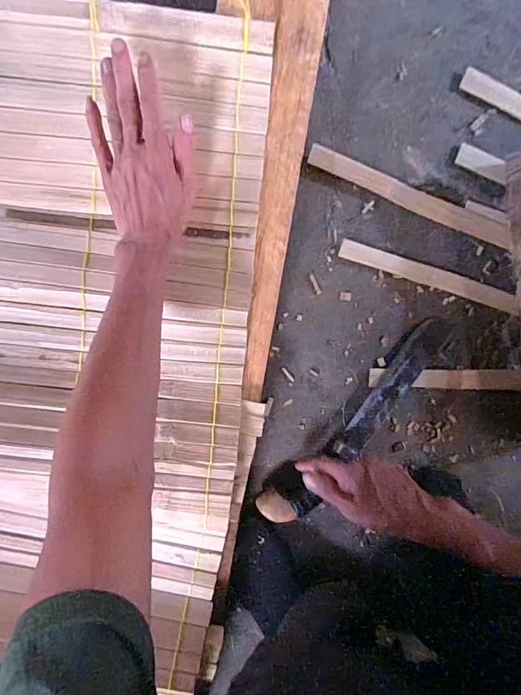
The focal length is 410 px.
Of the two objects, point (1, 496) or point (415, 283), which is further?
point (415, 283)

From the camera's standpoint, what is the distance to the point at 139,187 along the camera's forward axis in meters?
0.40

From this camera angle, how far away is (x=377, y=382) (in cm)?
51.0

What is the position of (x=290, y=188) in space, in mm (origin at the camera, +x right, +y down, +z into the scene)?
(33, -166, 459)

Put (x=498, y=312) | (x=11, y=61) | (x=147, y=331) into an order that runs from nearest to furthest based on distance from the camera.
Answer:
(x=147, y=331), (x=11, y=61), (x=498, y=312)

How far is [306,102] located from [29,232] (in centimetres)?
32.2

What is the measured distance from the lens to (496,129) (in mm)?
520

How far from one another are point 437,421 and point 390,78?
1.359 ft

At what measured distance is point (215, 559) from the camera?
449 mm

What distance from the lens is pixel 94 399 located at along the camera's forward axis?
299 millimetres

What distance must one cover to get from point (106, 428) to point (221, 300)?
0.20 meters

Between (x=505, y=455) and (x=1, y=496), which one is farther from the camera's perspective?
(x=505, y=455)

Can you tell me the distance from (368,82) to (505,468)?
19.95 inches

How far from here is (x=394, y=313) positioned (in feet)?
1.69

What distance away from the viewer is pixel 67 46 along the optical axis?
0.44m

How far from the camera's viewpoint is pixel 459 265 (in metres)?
0.53

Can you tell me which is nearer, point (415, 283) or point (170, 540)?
point (170, 540)

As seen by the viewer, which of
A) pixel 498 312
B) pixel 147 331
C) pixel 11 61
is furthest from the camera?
pixel 498 312

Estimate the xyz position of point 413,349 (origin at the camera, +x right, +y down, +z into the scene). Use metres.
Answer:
(0.193, 0.006, 0.517)

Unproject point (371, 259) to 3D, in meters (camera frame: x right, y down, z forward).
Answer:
(0.135, -0.103, 0.512)

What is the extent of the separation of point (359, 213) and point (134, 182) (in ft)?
0.85

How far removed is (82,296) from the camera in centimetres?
44.4

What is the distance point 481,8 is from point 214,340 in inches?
19.53
